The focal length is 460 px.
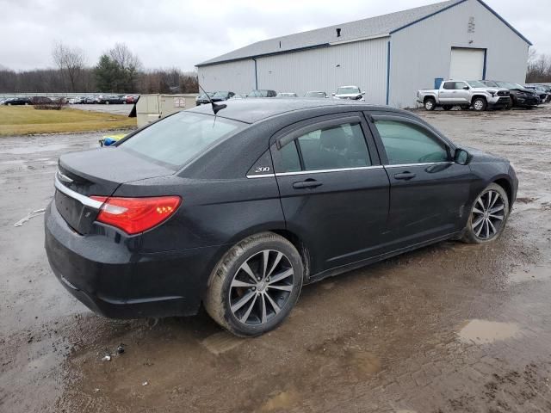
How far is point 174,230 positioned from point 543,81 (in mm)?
92184

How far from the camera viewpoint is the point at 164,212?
2727 mm

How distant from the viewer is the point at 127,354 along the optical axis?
9.88 feet

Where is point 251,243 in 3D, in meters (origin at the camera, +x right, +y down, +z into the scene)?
(-0.16, 0.24, 3.04)

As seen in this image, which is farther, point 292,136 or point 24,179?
point 24,179

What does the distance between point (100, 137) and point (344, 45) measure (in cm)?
2253

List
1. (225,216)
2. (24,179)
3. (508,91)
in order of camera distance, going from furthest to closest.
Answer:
(508,91) → (24,179) → (225,216)

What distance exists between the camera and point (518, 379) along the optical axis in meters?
2.70

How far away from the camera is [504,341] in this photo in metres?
3.11

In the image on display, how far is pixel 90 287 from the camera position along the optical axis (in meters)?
2.74

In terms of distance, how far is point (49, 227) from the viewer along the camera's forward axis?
10.5ft

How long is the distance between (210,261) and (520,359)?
2.05 m

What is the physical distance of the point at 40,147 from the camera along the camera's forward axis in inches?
570

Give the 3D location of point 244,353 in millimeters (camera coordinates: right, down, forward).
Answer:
(-207, 965, 3012)

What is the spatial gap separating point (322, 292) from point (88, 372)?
1.90 m

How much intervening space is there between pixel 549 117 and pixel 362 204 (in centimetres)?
2355

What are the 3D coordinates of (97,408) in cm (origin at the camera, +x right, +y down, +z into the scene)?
(-98, 111, 252)

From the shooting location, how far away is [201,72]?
2194 inches

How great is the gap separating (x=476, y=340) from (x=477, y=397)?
2.12 feet

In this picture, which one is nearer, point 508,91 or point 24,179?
point 24,179

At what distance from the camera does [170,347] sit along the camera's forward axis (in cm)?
310

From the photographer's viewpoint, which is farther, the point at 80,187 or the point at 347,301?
the point at 347,301

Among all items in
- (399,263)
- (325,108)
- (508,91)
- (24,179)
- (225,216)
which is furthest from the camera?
(508,91)
